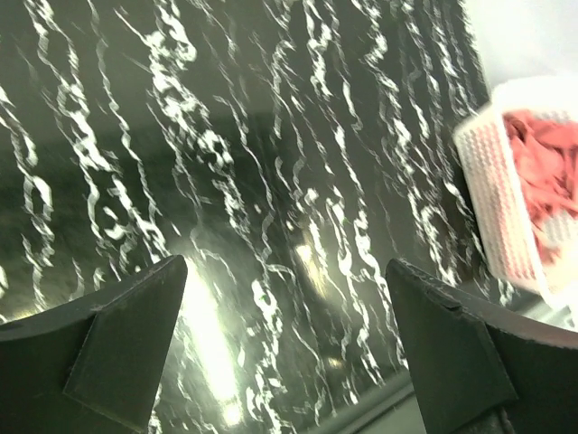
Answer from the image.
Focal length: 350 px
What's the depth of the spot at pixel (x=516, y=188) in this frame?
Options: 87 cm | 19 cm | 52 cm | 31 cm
52 cm
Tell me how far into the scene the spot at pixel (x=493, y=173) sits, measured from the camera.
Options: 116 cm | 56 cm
56 cm
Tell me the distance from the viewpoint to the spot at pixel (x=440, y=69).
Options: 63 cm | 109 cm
63 cm
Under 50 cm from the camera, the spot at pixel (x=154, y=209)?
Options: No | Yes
Yes
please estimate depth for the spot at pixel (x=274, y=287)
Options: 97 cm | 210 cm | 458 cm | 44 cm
44 cm
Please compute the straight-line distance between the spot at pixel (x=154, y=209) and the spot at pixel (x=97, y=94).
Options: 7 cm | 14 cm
14 cm
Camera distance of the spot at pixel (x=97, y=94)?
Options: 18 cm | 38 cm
38 cm
